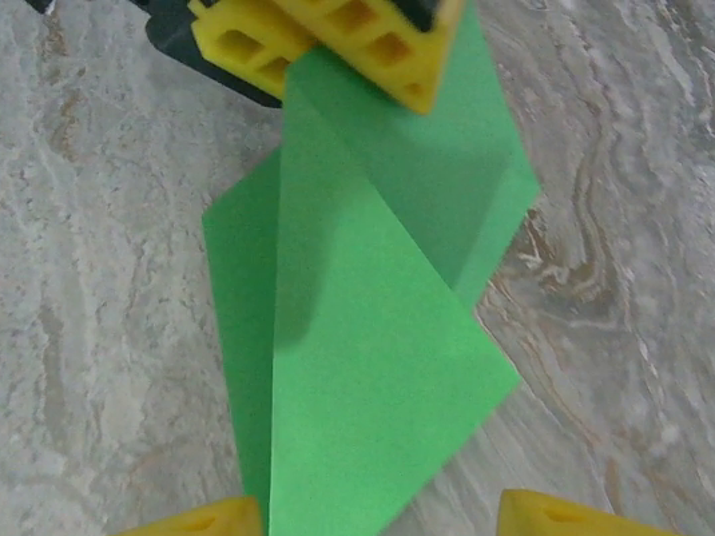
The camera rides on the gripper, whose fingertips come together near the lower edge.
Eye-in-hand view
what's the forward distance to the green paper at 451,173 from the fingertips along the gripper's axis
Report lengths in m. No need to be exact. 0.09
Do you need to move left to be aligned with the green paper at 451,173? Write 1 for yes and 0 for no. 0
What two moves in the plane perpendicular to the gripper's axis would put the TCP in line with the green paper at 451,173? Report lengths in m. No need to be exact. 0.02 right, then 0.04 up
